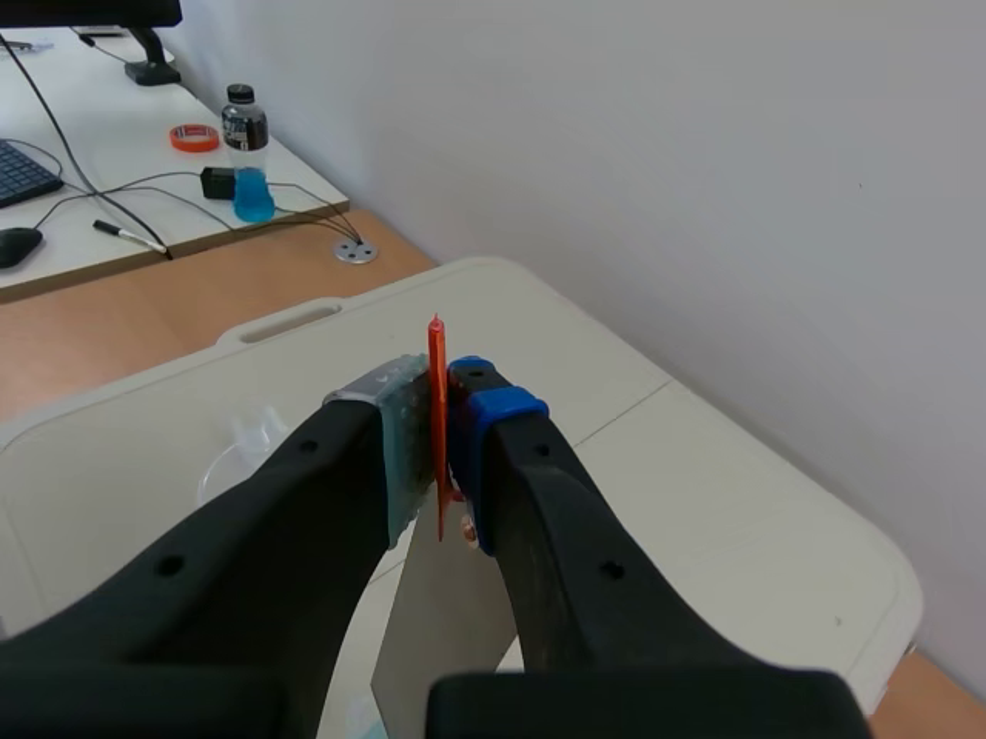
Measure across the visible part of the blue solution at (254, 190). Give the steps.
Real span ~ 9.1 cm
Edge pixels: (254, 168), (254, 222)
Span in the image = 222 - 168 = 54 px
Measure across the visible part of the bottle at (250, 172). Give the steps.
Real span ~ 22.7 cm
Edge pixels: (239, 83), (257, 222)
Span in the image = sqrt((257 - 239)**2 + (222 - 83)**2) = 140 px
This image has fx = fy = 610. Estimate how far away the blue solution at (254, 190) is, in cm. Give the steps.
Distance from the camera = focal length * real span / span in the image = 610 * 9.1 / 54 = 102.8 cm
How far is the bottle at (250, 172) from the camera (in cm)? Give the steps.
Distance from the camera = focal length * real span / span in the image = 610 * 22.7 / 140 = 98.9 cm
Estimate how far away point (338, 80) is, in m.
1.07
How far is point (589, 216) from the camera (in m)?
0.79
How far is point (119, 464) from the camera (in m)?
0.44
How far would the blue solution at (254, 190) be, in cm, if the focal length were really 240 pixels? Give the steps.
Distance from the camera = focal length * real span / span in the image = 240 * 9.1 / 54 = 40.4 cm
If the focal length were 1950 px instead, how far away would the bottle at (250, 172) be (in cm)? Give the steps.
Distance from the camera = focal length * real span / span in the image = 1950 * 22.7 / 140 = 316.2 cm
